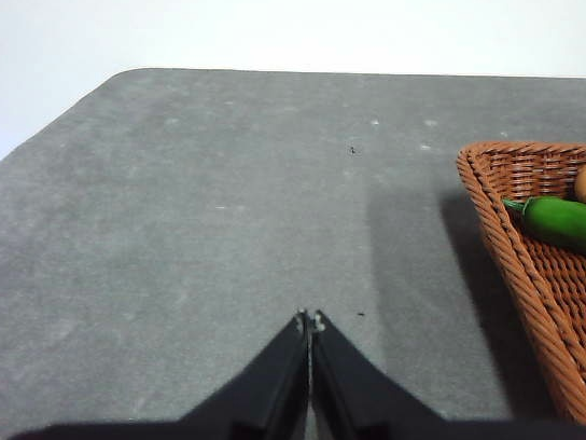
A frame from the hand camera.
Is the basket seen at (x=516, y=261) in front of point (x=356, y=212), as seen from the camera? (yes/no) yes
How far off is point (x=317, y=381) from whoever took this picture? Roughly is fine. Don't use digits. one hundred eight millimetres
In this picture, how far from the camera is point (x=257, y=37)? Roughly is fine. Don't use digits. seven hundred thirty-two millimetres
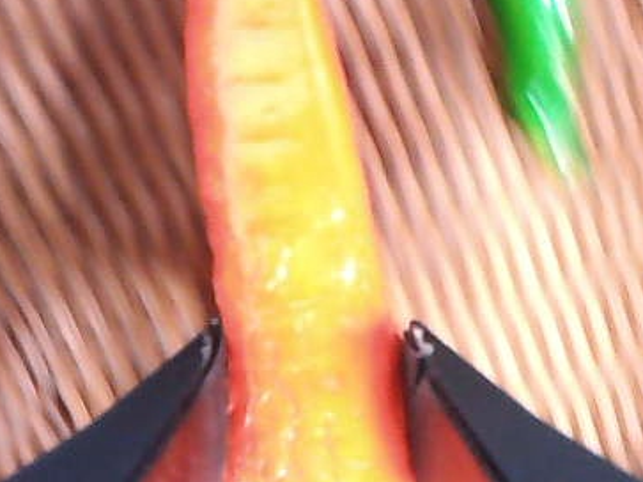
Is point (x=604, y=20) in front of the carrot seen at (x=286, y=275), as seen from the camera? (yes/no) no
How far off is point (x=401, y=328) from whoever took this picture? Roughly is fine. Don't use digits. one hundred sixty-four millimetres
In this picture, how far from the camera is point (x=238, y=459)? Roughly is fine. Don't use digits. eighty-nine millimetres
